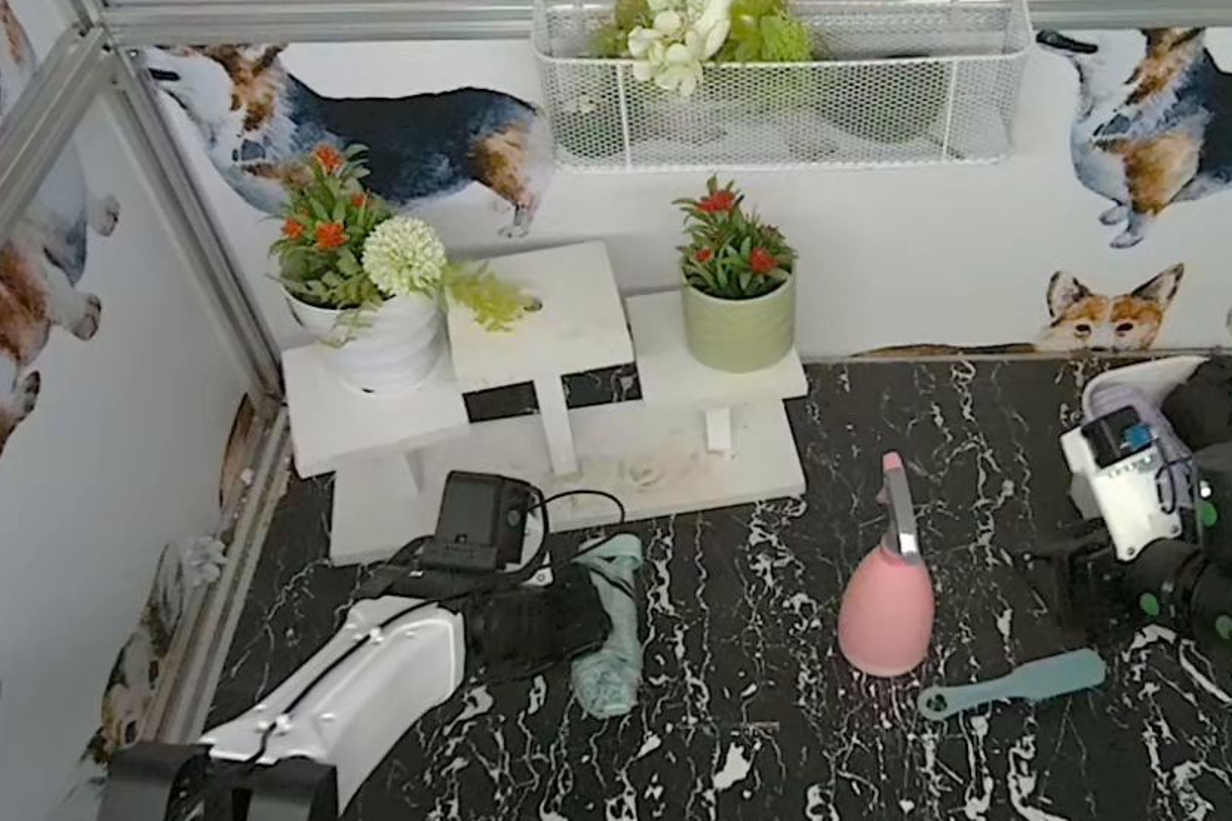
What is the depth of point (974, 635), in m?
1.022
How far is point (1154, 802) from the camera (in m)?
0.918
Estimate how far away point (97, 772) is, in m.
0.945
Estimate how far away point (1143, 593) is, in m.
0.701
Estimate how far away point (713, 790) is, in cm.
92.7
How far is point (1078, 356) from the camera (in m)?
1.260
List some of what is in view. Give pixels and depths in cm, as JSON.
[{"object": "green pot red flowers", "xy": [739, 273], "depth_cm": 92.6}, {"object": "white pot red flowers", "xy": [372, 291], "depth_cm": 89.9}, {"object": "fern and white flowers", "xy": [696, 5], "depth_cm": 80.4}]
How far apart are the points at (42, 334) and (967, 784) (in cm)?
83.1
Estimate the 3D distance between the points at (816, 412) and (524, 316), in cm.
37.5
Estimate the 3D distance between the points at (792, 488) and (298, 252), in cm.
50.7
